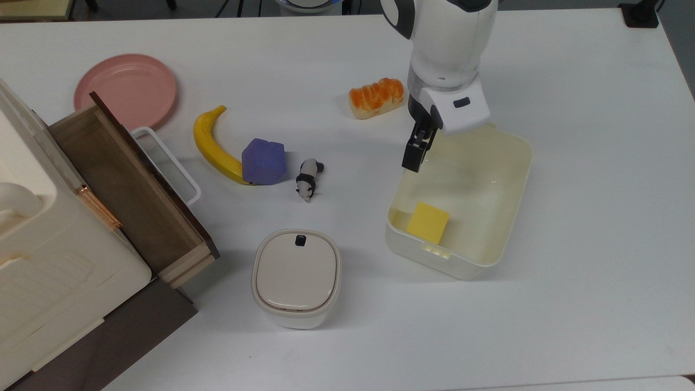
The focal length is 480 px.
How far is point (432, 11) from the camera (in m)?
0.519
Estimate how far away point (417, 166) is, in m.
0.741
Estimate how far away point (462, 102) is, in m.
0.615
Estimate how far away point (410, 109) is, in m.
0.701
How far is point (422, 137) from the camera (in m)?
0.714
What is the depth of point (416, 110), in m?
0.685
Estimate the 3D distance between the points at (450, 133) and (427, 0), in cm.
17.0
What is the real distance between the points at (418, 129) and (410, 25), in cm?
17.5
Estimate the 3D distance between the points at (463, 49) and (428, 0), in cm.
6.7
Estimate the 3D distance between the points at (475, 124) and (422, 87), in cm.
8.3
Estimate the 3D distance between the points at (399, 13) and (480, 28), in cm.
10.4
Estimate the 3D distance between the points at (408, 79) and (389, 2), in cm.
10.5
